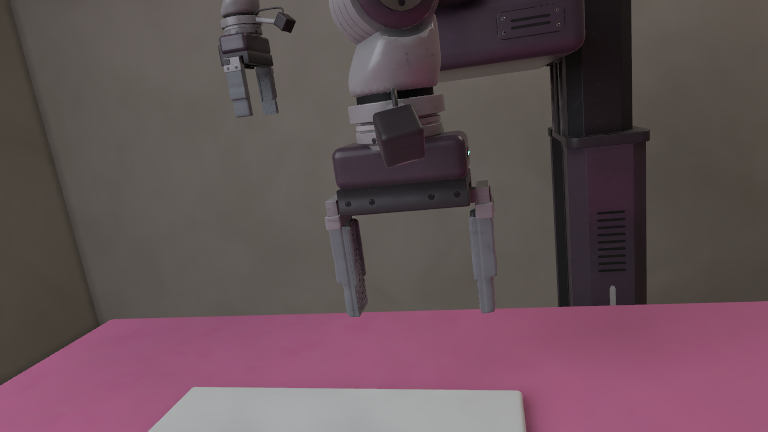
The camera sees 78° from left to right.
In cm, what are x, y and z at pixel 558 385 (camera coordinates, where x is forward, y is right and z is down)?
(39.2, 14.3, 13.9)

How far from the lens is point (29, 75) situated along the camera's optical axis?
2355 mm

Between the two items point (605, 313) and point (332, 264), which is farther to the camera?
point (332, 264)

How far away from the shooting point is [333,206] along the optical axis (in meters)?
0.36

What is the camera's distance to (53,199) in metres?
2.43

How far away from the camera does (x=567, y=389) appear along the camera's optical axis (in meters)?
0.39

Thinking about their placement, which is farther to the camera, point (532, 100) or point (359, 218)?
point (359, 218)

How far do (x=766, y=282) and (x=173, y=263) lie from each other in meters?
2.66

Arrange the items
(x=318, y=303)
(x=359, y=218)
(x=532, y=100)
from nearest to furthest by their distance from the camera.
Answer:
(x=532, y=100)
(x=359, y=218)
(x=318, y=303)

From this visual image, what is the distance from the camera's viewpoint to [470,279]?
2.14 metres

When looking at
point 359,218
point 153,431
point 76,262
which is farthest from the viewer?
point 76,262

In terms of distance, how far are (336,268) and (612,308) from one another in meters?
0.32

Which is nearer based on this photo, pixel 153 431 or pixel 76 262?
pixel 153 431

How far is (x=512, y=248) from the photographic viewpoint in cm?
206.6

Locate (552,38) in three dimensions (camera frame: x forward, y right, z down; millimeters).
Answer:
(558, 197, -208)

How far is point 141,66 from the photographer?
7.291 feet

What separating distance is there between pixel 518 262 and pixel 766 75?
1.12 m

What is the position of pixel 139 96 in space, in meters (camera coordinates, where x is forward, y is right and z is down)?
(2.262, -1.160, -0.567)

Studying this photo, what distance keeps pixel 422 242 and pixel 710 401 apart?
1.80 meters

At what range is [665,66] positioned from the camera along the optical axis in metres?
1.78

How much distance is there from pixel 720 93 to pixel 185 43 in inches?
86.61

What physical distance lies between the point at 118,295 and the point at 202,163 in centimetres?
93.3

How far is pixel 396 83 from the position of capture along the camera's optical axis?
12.28 inches
